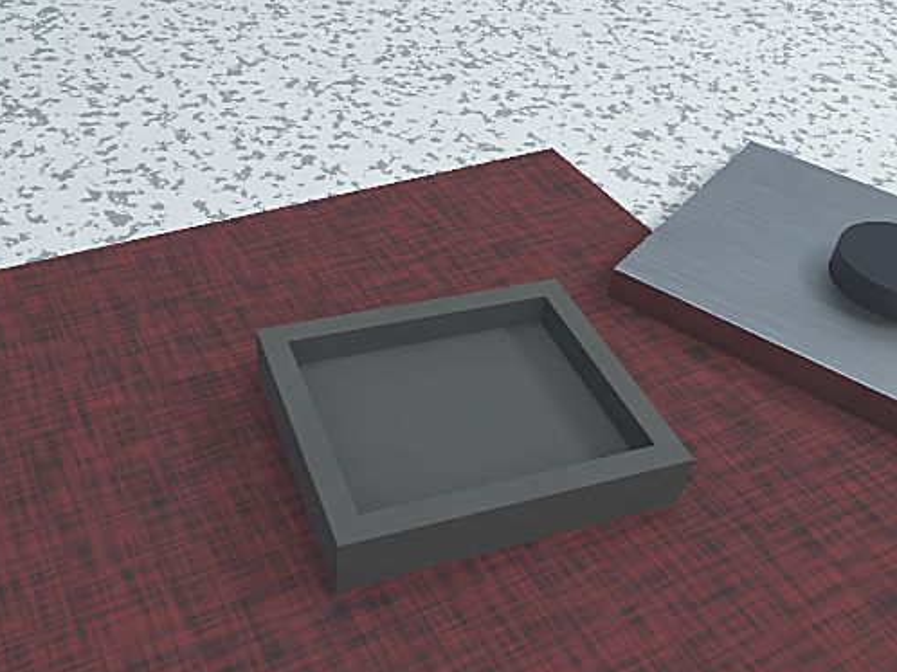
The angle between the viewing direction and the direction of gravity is 50 degrees.
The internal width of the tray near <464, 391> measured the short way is 7.3 centimetres.
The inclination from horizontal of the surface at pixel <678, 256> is 0 degrees.
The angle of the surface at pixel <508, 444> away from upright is 90 degrees.
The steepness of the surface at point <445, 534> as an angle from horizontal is 90 degrees.
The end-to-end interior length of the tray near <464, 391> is 9.2 centimetres.
